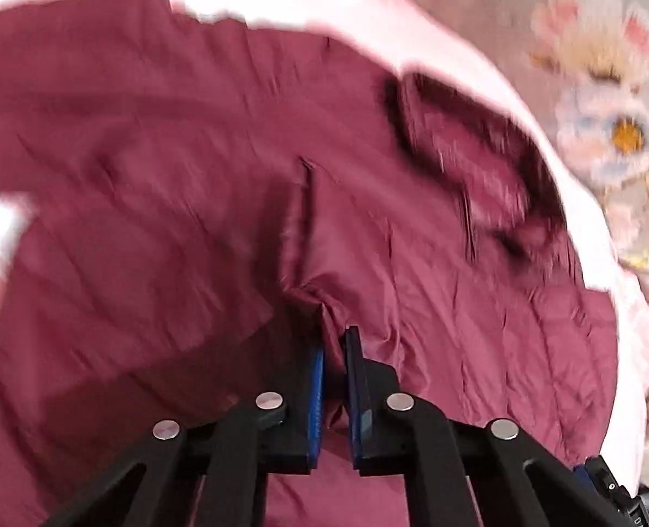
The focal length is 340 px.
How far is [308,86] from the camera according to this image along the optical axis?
0.705 feet

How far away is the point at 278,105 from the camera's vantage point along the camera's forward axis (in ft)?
0.645

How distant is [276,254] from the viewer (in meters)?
0.163

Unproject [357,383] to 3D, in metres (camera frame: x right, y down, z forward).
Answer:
(0.009, 0.033, 0.089)

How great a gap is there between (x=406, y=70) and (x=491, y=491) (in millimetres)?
293

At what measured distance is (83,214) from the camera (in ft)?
0.395

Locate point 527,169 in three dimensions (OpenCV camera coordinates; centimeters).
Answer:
(22.5, -10.2, 31.5)

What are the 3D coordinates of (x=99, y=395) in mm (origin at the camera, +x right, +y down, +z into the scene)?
(-85, 51, 100)

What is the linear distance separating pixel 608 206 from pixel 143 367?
2.417ft

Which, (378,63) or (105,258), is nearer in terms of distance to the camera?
(105,258)

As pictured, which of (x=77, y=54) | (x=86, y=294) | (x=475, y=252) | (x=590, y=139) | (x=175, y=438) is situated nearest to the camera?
(x=175, y=438)

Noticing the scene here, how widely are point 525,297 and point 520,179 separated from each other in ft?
0.463

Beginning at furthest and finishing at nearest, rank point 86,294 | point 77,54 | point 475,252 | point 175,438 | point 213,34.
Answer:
point 475,252, point 213,34, point 77,54, point 86,294, point 175,438

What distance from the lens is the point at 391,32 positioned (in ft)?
1.048

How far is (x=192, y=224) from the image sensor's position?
0.482ft

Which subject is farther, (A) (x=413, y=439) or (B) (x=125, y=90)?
(B) (x=125, y=90)

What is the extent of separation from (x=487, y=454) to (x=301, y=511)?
0.338 feet

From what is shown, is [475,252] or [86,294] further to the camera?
[475,252]

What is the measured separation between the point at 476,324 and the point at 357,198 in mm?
127

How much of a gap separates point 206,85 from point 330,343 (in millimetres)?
163

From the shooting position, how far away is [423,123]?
247 millimetres

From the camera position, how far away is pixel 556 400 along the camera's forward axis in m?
0.241

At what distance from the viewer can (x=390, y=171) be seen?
0.753ft
